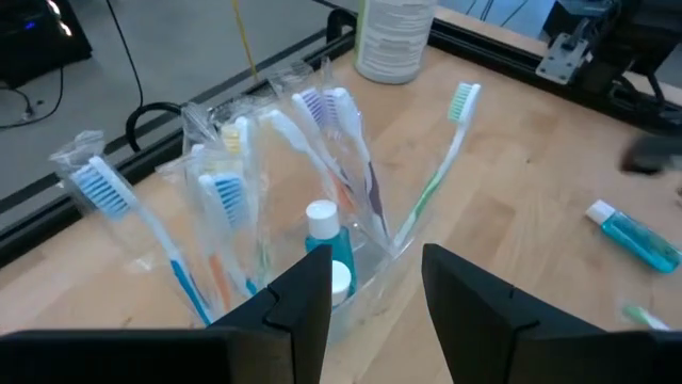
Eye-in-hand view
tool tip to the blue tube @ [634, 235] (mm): 376
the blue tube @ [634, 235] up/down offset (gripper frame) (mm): down: 103
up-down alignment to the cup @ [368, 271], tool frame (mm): down: 121
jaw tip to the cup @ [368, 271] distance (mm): 219
